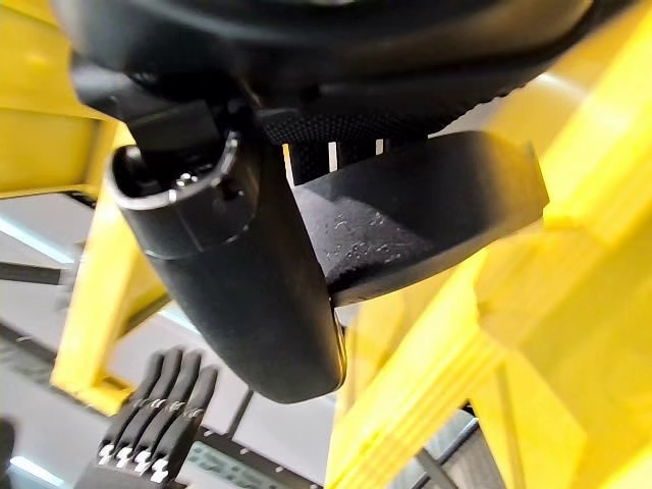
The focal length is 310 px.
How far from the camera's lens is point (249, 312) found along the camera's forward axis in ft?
0.225

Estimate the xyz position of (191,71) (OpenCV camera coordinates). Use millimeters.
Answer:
(-21, -28, 47)

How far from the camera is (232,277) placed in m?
0.062

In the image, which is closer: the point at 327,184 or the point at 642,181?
the point at 327,184

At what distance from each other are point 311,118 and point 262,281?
0.034 metres

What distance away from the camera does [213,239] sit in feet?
0.187

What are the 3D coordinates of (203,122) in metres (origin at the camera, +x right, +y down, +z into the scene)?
(-0.021, -0.022, 0.052)

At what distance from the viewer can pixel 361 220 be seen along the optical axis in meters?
0.090

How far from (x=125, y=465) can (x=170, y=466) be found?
4.8 cm

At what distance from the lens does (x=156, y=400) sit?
31.6cm

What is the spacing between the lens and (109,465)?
317 millimetres

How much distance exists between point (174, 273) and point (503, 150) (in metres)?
0.093

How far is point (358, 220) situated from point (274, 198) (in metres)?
0.033

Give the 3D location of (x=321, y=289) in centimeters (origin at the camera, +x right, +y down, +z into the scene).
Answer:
(-0.1, 0.9, 8.2)

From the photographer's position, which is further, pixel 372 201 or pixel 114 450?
pixel 114 450

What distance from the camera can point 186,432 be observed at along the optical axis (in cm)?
29.1

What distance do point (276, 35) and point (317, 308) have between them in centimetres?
5.9

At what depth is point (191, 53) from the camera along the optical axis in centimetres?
4.4

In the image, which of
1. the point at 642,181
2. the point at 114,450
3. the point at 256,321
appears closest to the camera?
the point at 256,321

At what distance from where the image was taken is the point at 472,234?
81 mm

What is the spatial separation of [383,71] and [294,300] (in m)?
0.050

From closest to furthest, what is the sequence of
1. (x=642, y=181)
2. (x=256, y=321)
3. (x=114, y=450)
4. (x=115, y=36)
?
(x=115, y=36) → (x=256, y=321) → (x=642, y=181) → (x=114, y=450)
